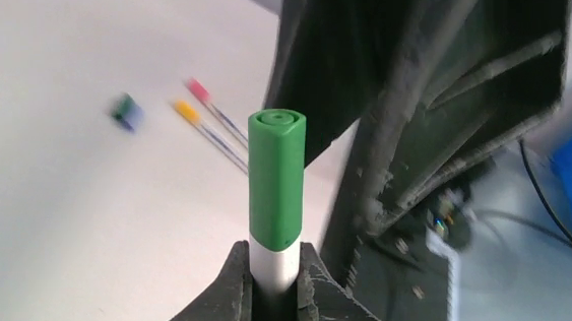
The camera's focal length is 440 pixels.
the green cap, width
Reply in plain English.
In reality, the green cap is 1.2 centimetres wide.
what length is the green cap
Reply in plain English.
The real-world length of the green cap comes to approximately 3.2 centimetres.
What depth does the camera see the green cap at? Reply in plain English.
The distance between the lens and the green cap is 9.1 centimetres.
